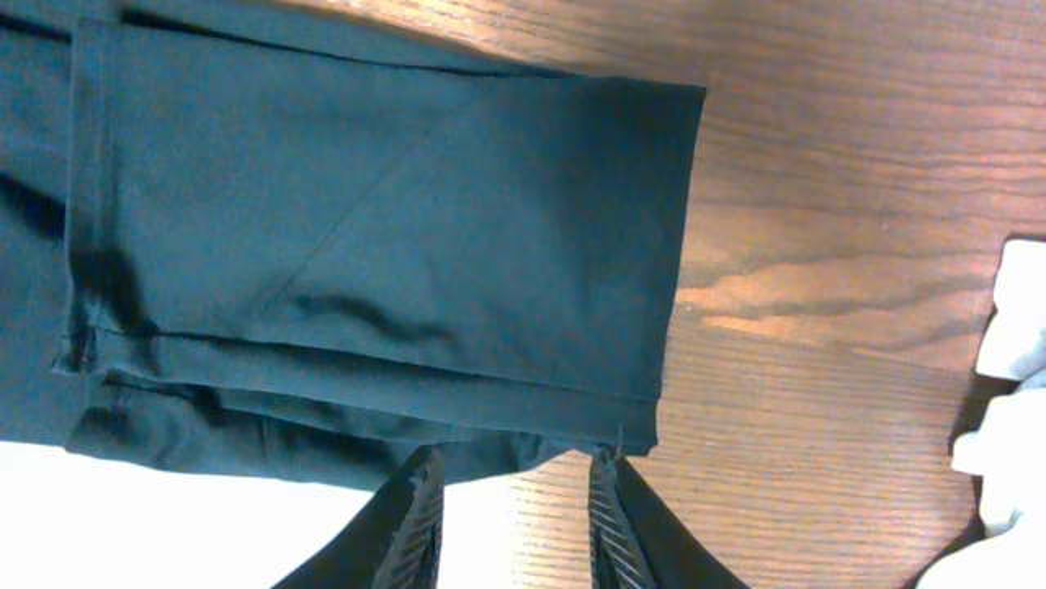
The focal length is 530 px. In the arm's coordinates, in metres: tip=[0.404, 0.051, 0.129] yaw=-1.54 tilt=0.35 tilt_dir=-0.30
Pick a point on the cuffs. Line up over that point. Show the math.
Cuffs: pixel (492, 246)
Where the gripper would land: (483, 344)
Gap right in the image ≈ 0.004 m
Gap up in the image ≈ 0.041 m
Image right, in the arm's axes = (cos(yaw), sin(yaw)) = (cos(-1.54), sin(-1.54)) = (0.031, -1.000)
Image up, in the arm's axes = (-sin(yaw), cos(yaw)) = (1.000, 0.031)
Move = gap right × image right + gap up × image up = 0.004 × (0.031, -1.000) + 0.041 × (1.000, 0.031) = (0.041, -0.003) m
New position = tip + move = (0.404, 0.051) + (0.041, -0.003) = (0.445, 0.048) m
Length of the move = √(0.041² + (-0.003)²) = 0.041 m
Already lined up (within 0.02 m)? 0.041 ≥ 0.02, so no
